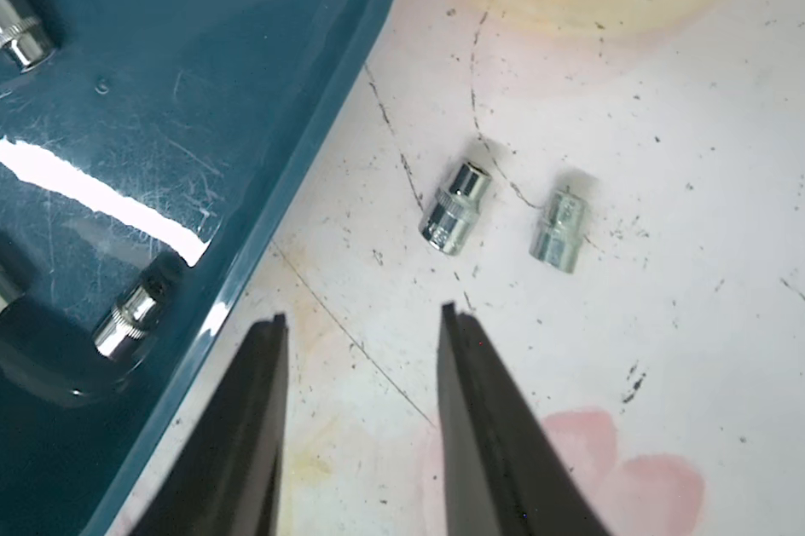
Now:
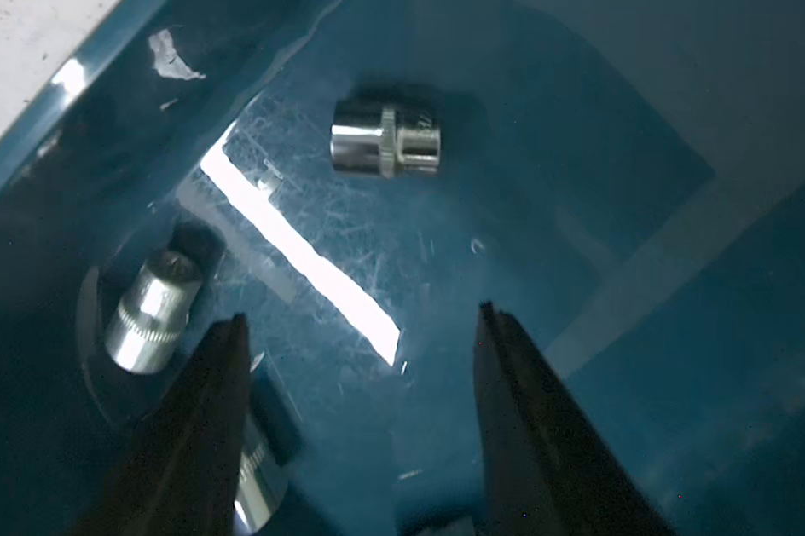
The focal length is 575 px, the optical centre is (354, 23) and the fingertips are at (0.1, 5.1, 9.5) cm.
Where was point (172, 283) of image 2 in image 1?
out of view
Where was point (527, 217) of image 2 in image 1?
[124, 56]
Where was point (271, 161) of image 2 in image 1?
out of view
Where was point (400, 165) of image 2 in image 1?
[17, 40]
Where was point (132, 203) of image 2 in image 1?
out of view
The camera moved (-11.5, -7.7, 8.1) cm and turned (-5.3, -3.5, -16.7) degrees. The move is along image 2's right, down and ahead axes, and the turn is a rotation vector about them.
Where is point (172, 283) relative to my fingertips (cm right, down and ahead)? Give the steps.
In image 1: out of view, so can't triangulate
Depth by eye ~ 14.6 cm
Right of the camera ~ -4.6 cm
Down from the camera ~ 6.2 cm
Offset = (right, down, depth) - fingertips = (-4.6, 6.2, 14.6) - (0.1, 5.1, 9.5) = (-4.7, 1.1, 5.1) cm
If I closed now, would that point be between the fingertips? no
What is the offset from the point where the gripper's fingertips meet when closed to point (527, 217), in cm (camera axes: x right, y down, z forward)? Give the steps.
In image 1: (124, 56)
Lens distortion: small
With the camera's turn undone = (124, 56) rotated by (5.3, 3.5, 16.7) degrees = (170, -58)
Parallax in x = 170 - 527 = -357 px
Pixels from centre = 170 - 354 = -184 px
Depth = (focal length * move right - pixels from centre * move ahead) / parallax = (575 * (-11.5) - (-184) * 8.1) / (-357) = (-6612.5 - (-1490.4)) / (-357) = -5122.1 / (-357) = 14.3 cm
Right of the camera ~ 4.3 cm
Down from the camera ~ 4.5 cm
Offset = (right, down, depth) - fingertips = (4.3, 4.5, 14.3) - (0.1, 5.1, 9.5) = (4.2, -0.6, 4.8) cm
If I closed now, would that point be between the fingertips? no
